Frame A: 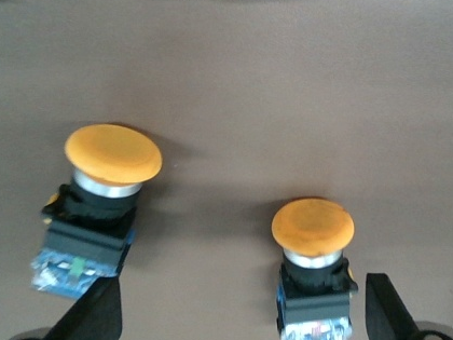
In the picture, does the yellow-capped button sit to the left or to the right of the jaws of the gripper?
Right.
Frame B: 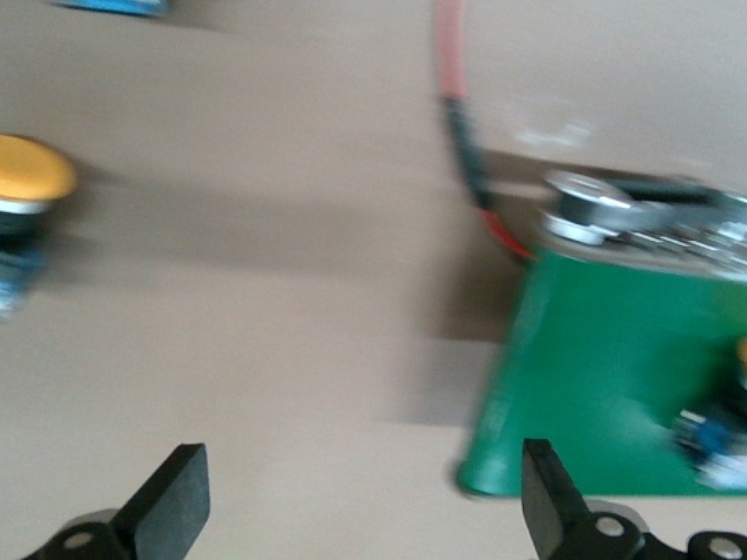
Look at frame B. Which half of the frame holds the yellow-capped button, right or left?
Left.
